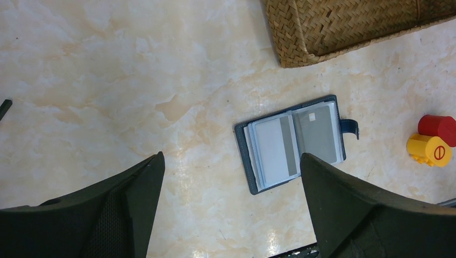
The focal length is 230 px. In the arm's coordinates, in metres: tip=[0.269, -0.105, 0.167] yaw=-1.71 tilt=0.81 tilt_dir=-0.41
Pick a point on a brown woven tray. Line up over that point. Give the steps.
Brown woven tray: at (322, 29)
Going straight down, the gripper lands at: (199, 133)
Gap right in the image ≈ 0.167 m
Gap up in the image ≈ 0.141 m
Image right, in the arm's axes = (cos(yaw), sin(yaw)) = (cos(-1.71), sin(-1.71)) = (-0.139, -0.990)
Image up, in the arm's axes = (-sin(yaw), cos(yaw)) = (0.990, -0.139)
Move = gap right × image right + gap up × image up = 0.167 × (-0.139, -0.990) + 0.141 × (0.990, -0.139) = (0.116, -0.185) m
Goal = tip + move = (0.269, -0.105) + (0.116, -0.185) = (0.385, -0.290) m
Distance to move = √(0.116² + (-0.185)²) = 0.218 m
Lined up to begin with (within 0.02 m)? 0.218 ≥ 0.02, so no
